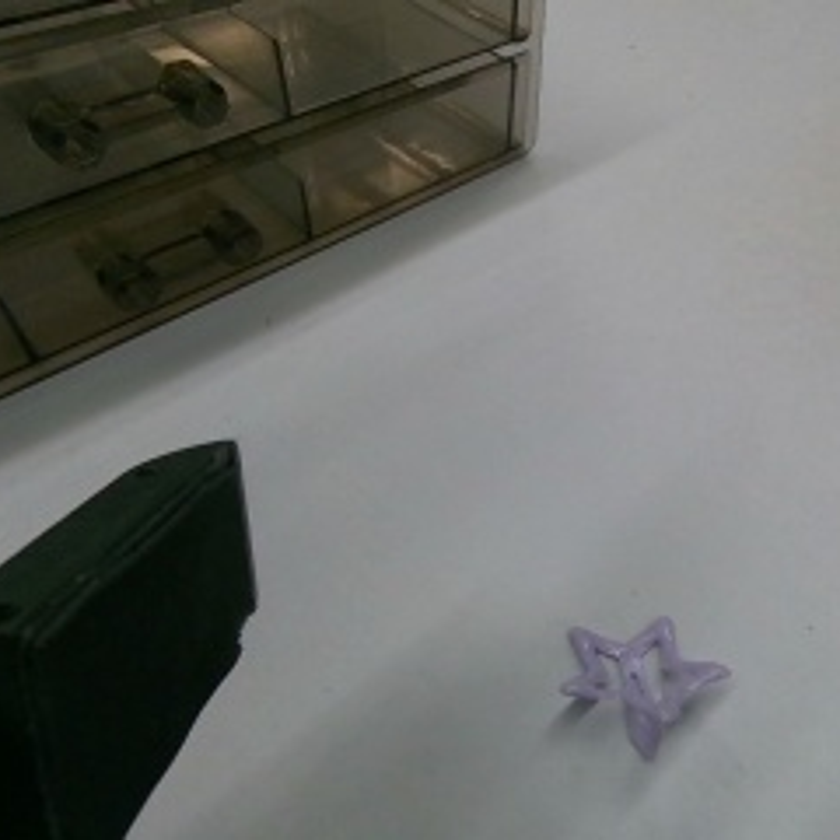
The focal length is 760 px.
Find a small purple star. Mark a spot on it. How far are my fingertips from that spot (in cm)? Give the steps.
Where the fingertips would meet: pixel (593, 470), depth ≈ 11.4 cm
Small purple star: pixel (645, 677), depth ≈ 13.9 cm
Forward = object depth - fingertip depth = 13.9 - 11.4 = 2.5 cm
Right of the fingertips ≈ 1.2 cm
Down from the fingertips ≈ 4.0 cm
Total distance = √(forward² + right² + down²) = √(2.5² + 1.2² + 4.0²) = 4.9 cm
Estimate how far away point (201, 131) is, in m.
0.16
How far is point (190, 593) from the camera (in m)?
0.08
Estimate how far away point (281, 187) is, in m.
0.18
